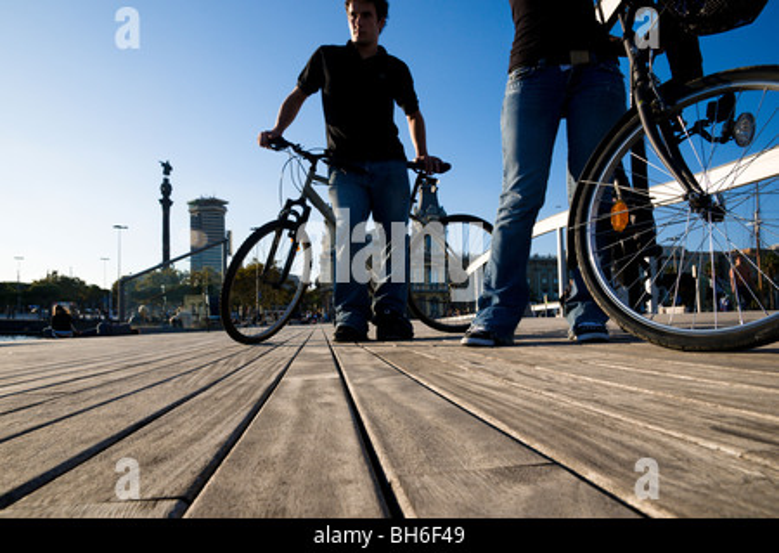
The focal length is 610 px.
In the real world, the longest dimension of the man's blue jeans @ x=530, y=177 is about 1.05 meters.
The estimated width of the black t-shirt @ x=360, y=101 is 0.47 meters.
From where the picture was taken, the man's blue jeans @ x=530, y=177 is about 2.32 meters away.
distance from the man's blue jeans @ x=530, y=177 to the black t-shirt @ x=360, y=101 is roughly 1.09 meters
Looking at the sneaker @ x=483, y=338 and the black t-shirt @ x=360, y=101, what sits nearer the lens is the sneaker.
